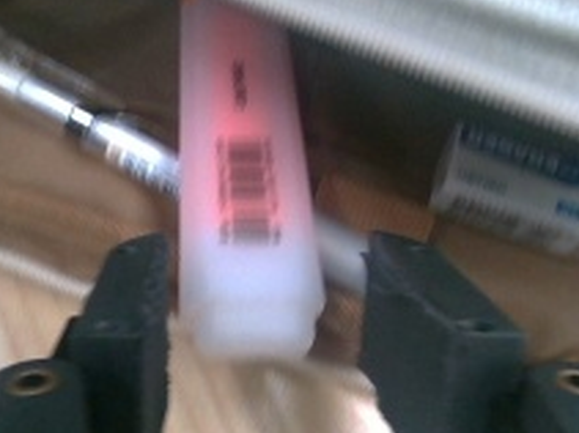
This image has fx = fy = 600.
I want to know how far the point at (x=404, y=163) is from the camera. approximately 15.2 centimetres
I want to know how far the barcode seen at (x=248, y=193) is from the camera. approximately 9.8 centimetres
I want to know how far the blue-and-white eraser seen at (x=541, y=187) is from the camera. approximately 14.0 centimetres
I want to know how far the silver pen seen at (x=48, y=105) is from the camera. approximately 15.0 centimetres
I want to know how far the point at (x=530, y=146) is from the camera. approximately 14.3 centimetres
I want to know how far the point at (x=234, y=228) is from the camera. approximately 9.5 centimetres
